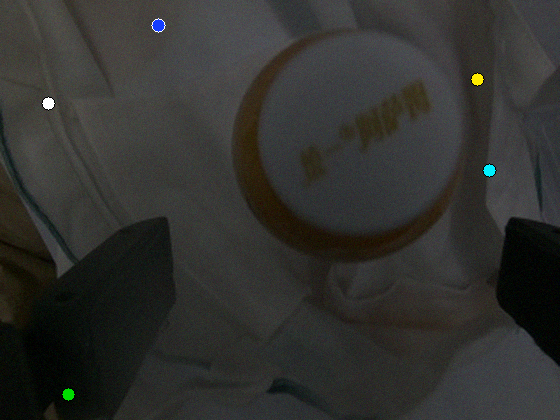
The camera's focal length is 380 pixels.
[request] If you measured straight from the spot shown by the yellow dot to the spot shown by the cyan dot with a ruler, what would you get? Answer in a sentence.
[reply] Taking depth into account, the spot shown by the yellow dot and the spot shown by the cyan dot are 1.3 inches apart.
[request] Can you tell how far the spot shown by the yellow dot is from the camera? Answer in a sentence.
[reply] The spot shown by the yellow dot appears at a camera distance of 5.1 inches.
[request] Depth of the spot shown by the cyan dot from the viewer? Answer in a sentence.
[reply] The spot shown by the cyan dot lies at roughly 5.1 inches from the camera.
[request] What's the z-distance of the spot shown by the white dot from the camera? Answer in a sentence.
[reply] The depth of the spot shown by the white dot is 6.8 inches.
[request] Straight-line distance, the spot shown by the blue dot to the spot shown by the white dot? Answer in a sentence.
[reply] The Euclidean distance from the spot shown by the blue dot to the spot shown by the white dot measures 3.3 inches.
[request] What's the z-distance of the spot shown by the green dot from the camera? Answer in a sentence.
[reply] The scene depth at the spot shown by the green dot is 2.6 inches.
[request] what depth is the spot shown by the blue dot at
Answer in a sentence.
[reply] By my estimate, the spot shown by the blue dot is 8.7 inches from the camera.
